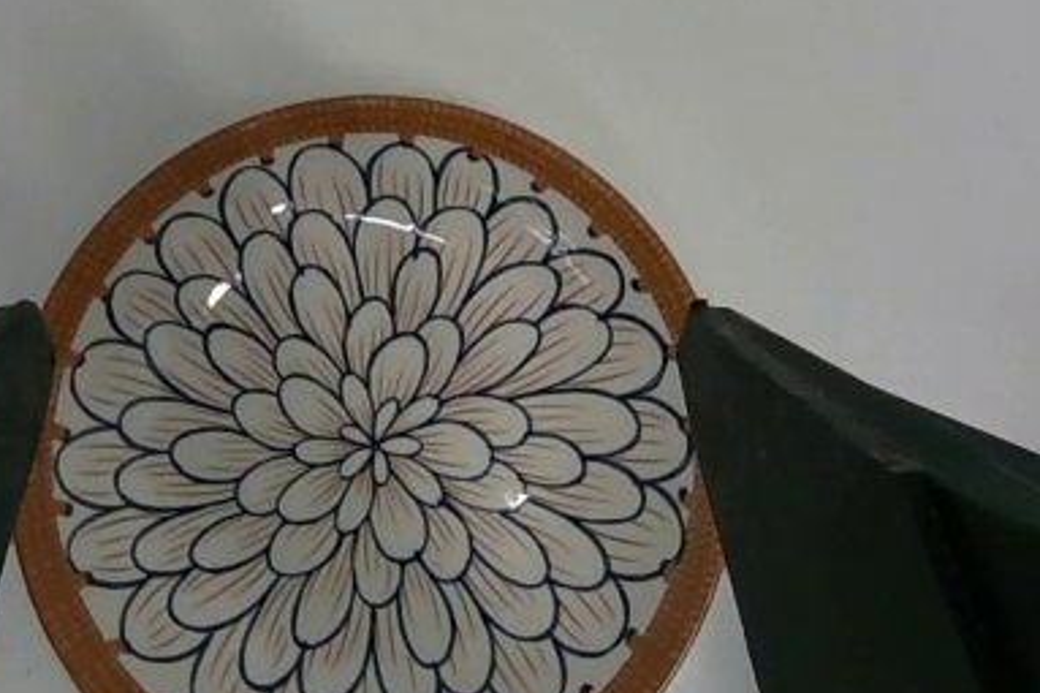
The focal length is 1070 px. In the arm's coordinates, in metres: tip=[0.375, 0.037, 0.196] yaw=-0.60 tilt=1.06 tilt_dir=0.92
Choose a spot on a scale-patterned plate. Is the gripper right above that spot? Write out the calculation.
Scale-patterned plate: at (370, 542)
Where the gripper would land: (337, 371)
Gap right in the image ≈ 0.011 m
Gap up in the image ≈ -0.051 m
Image right, in the arm's axes = (cos(yaw), sin(yaw)) = (cos(-0.60), sin(-0.60)) = (0.825, -0.565)
Image up, in the arm's axes = (-sin(yaw), cos(yaw)) = (0.565, 0.825)
Move = gap right · image right + gap up · image up = 0.011 · (0.825, -0.565) + (-0.051) · (0.565, 0.825) = (-0.020, -0.048) m
Target = tip + move = (0.375, 0.037) + (-0.020, -0.048) = (0.355, -0.011) m
Length of the move = √((-0.020)² + (-0.048)²) = 0.052 m
Lined up (within 0.02 m)? 0.052 ≥ 0.02, so no
